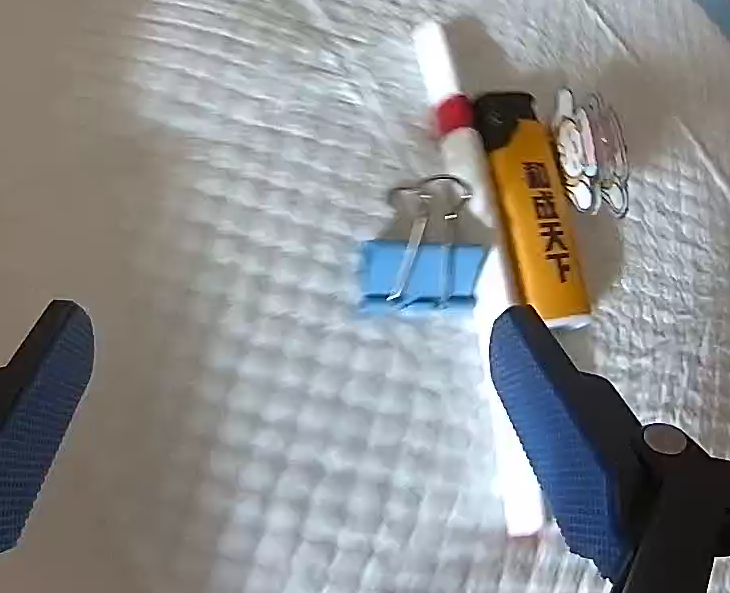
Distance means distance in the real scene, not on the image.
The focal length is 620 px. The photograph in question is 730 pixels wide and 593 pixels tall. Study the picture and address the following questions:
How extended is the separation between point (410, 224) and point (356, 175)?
0.84 inches

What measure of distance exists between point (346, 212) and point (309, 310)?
0.03 m

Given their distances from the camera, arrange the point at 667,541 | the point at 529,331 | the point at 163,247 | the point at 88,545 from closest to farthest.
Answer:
1. the point at 667,541
2. the point at 529,331
3. the point at 88,545
4. the point at 163,247

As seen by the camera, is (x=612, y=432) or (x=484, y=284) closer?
(x=612, y=432)

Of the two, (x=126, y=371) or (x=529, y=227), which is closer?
(x=126, y=371)

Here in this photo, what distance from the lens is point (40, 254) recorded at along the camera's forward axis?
0.487ft

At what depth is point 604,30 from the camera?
0.748ft

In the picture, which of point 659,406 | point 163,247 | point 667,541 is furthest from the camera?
point 659,406

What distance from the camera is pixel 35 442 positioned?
0.268 feet

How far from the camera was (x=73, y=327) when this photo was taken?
9.6 centimetres

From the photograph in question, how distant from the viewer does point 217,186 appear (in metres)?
0.17

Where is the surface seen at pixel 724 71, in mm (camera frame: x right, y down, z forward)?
(174, -94, 243)

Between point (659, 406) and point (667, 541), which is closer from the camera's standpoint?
point (667, 541)

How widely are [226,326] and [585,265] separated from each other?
11.1 cm

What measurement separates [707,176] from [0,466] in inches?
9.62

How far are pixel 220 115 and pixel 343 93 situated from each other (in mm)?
40

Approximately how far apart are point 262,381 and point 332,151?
0.07 metres

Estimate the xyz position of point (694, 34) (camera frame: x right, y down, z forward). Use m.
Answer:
(0.162, -0.114, 0.246)

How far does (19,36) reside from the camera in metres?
0.16

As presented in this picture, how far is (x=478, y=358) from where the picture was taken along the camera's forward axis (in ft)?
0.56

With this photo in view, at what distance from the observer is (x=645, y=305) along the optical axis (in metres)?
0.19

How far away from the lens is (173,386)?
5.87 inches

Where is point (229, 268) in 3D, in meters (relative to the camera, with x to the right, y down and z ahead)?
(-0.036, -0.007, 0.161)
